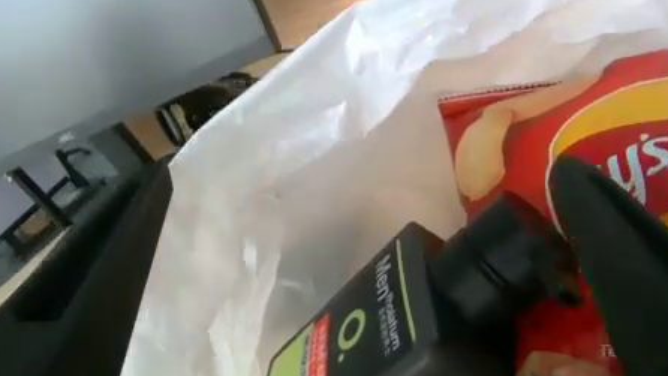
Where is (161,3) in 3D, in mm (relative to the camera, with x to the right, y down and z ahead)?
(-144, -154, 409)

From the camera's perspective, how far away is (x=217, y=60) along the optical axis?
1.391ft

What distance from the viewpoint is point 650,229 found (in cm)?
9.2

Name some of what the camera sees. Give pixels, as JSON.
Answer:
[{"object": "dark bottle", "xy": [375, 346]}]

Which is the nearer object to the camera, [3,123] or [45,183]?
[3,123]

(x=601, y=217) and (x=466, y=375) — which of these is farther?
(x=466, y=375)

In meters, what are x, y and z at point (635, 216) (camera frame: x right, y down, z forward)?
(0.059, 0.006, 0.097)

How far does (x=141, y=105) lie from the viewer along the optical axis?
448 millimetres

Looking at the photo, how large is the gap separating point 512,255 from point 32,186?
928 mm

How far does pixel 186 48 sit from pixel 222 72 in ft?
0.118

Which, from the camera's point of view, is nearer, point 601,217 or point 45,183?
point 601,217

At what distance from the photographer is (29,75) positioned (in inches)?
18.13

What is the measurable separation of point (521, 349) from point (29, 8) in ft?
1.576

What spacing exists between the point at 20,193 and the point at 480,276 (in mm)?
933

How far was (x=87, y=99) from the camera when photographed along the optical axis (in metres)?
0.456

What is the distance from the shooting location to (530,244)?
143mm

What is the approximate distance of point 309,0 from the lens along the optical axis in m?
0.456

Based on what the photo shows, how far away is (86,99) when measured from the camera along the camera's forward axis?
457 mm
